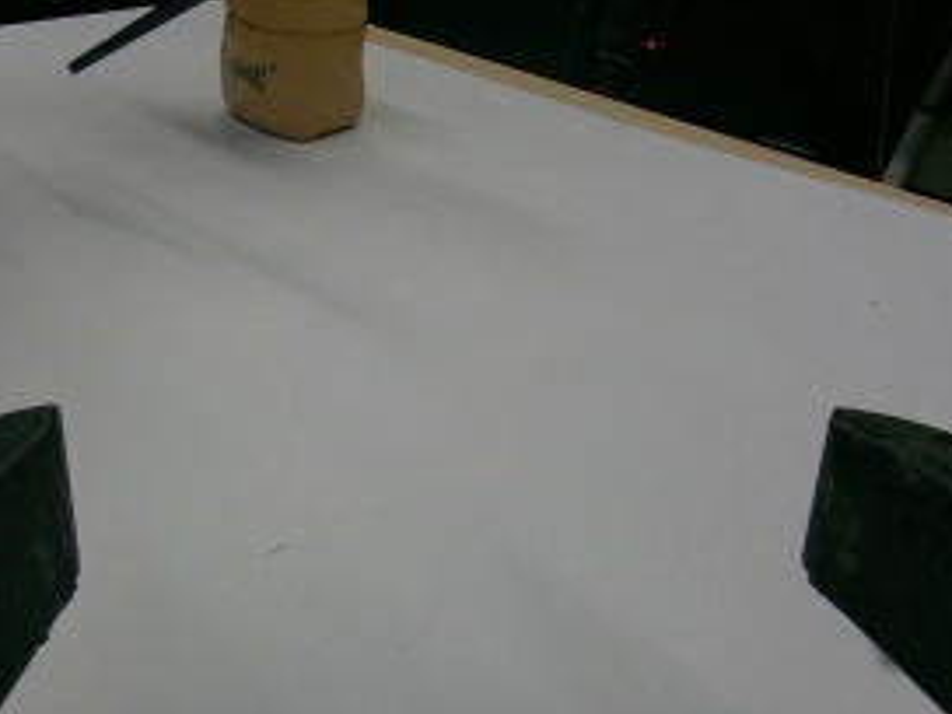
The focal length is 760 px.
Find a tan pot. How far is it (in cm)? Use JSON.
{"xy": [299, 5], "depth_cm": 38.1}
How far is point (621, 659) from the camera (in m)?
0.176
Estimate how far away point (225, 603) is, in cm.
18.3
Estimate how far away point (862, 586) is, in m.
0.084
